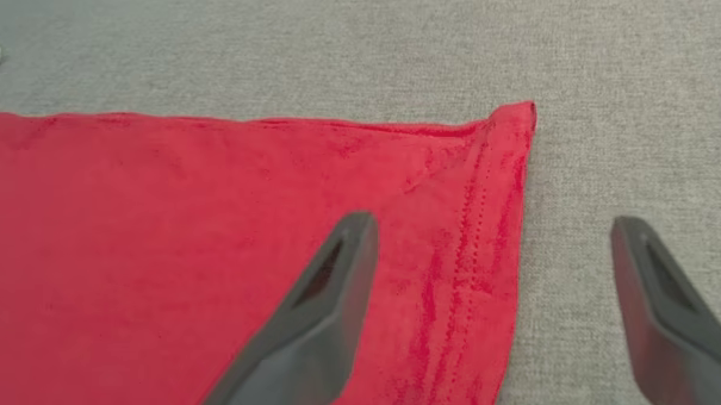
true distance the point at (x=567, y=69) to the point at (x=662, y=54)	3.9 centimeters.
the point at (x=279, y=263) camera distance	19.4 centimeters.
the point at (x=714, y=81) ↔ the point at (x=389, y=385) distance	16.4 centimeters.
the point at (x=389, y=385) vs the point at (x=567, y=69) closest	The point at (x=389, y=385).
